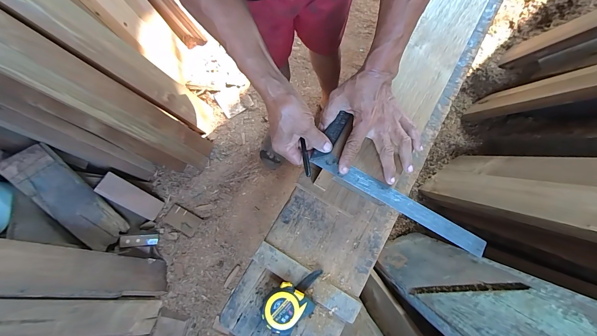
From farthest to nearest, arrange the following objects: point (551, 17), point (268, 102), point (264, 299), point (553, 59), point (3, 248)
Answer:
point (551, 17) → point (553, 59) → point (3, 248) → point (264, 299) → point (268, 102)

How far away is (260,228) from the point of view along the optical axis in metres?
1.039

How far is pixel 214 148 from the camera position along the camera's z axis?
113.6cm

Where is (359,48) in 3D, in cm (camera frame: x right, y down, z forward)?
(28.0, -55.2, 126.6)

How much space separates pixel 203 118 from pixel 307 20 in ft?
2.146

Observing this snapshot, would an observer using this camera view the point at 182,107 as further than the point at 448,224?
Yes

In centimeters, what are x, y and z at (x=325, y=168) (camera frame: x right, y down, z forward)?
(4.2, 0.0, 43.8)

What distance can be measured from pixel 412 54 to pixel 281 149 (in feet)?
0.942

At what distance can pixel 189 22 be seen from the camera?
1.184 meters

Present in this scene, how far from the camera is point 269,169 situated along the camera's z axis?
112.1 centimetres

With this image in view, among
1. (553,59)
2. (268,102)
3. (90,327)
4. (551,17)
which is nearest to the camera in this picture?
(268,102)

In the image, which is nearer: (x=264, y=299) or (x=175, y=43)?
(x=264, y=299)

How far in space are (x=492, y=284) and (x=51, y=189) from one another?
3.853 ft

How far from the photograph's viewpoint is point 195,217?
1039 millimetres

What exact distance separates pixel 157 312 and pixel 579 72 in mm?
1448

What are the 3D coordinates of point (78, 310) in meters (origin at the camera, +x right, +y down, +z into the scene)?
(-0.589, 0.381, 0.733)

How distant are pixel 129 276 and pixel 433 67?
3.177ft

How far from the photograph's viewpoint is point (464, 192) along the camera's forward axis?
2.620 feet

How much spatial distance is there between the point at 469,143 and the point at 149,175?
1188mm

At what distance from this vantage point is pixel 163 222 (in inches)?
40.20

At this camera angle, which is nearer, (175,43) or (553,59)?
(553,59)

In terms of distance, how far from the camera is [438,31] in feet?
1.616

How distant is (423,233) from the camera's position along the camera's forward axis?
2.956ft
